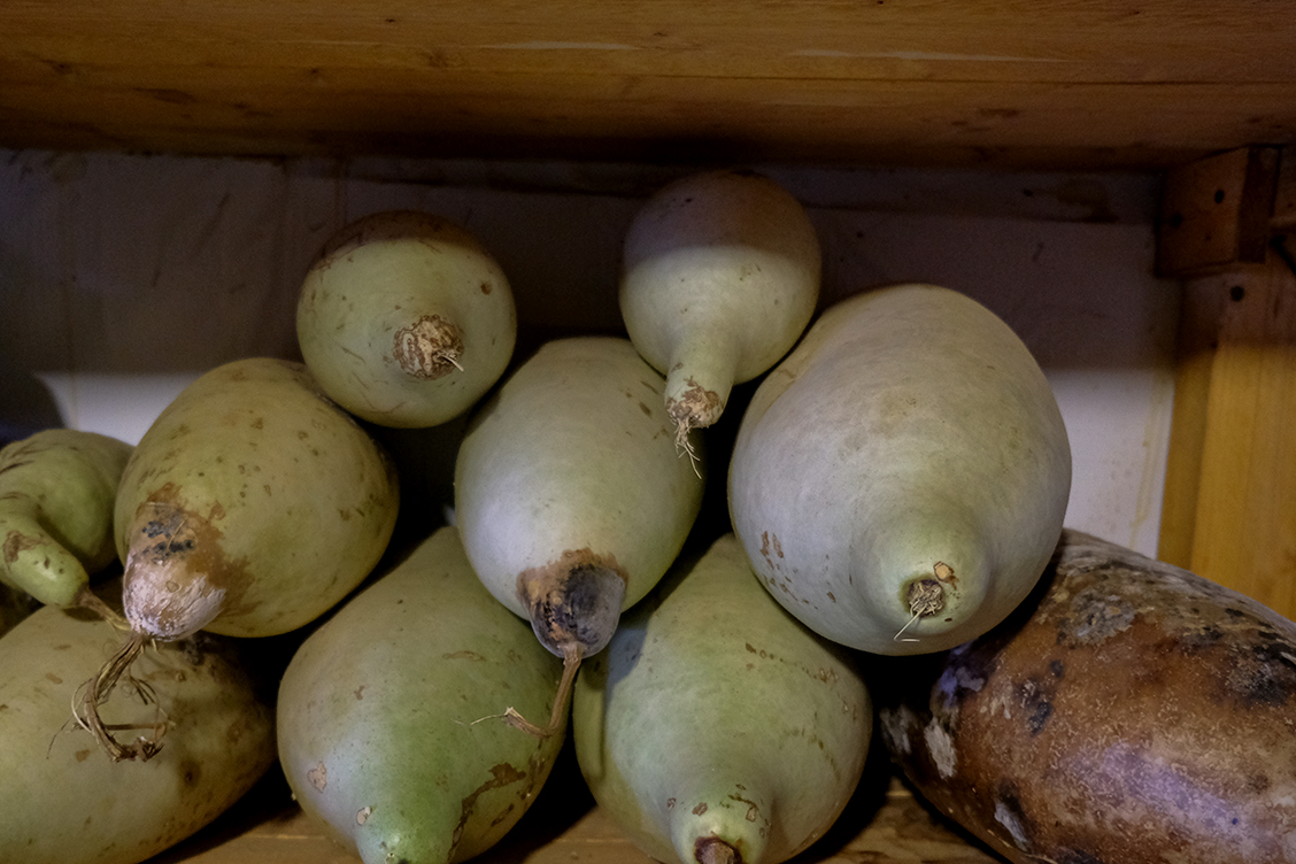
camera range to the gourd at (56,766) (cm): 62.4
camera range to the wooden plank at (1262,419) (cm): 81.9
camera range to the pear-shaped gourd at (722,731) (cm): 59.4
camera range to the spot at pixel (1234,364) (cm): 81.2
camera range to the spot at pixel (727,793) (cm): 55.7
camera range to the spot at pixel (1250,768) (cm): 55.0
